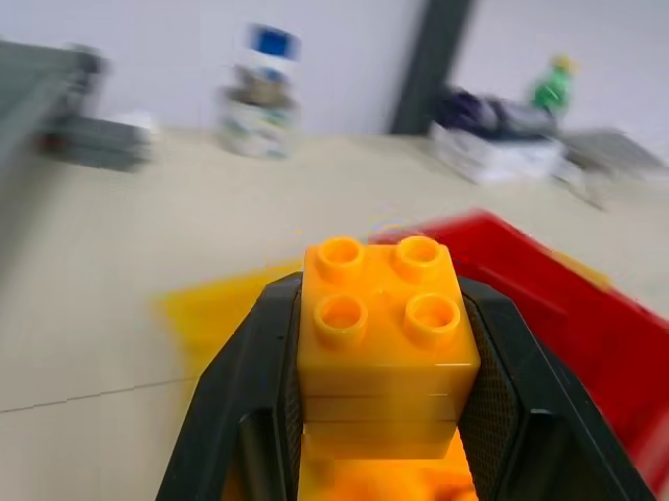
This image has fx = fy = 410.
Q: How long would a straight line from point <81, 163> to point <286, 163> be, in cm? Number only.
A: 21.6
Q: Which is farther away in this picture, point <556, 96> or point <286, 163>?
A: point <556, 96>
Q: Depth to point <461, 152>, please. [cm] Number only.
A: 58.7
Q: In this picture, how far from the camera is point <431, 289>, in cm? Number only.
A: 7.8
